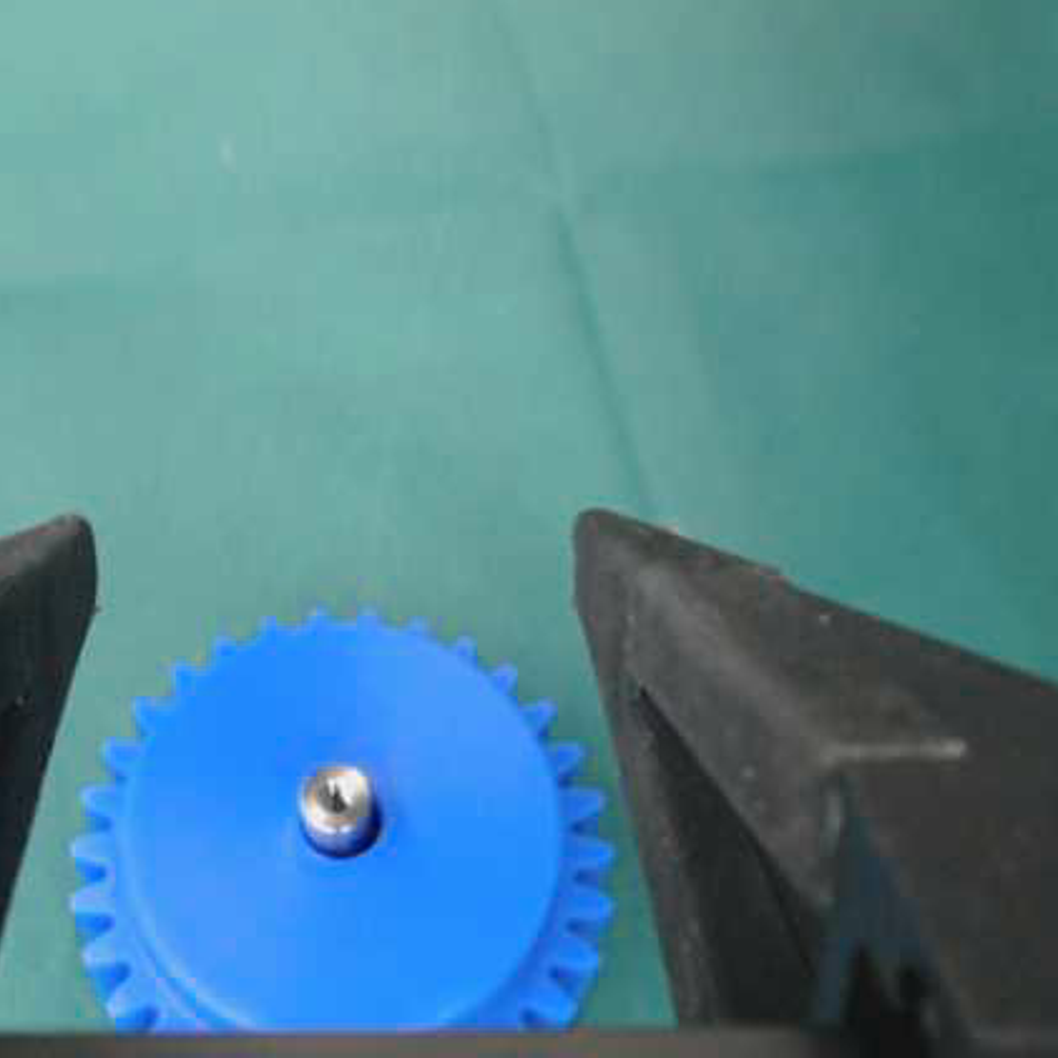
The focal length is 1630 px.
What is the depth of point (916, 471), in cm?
33.4
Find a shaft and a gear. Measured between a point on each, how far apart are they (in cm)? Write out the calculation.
Shaft: at (338, 802), depth ≈ 24.5 cm
Gear: at (559, 910), depth ≈ 24.6 cm
Difference across the image ≈ 3.7 cm
Depth difference = 24.6 - 24.5 = 0.1 cm
Total distance = sqrt(difference across the image^2 + depth difference^2) = sqrt(3.7^2 + 0.1^2) = 3.7 cm
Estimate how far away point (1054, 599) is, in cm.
31.8
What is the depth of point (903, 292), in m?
0.357
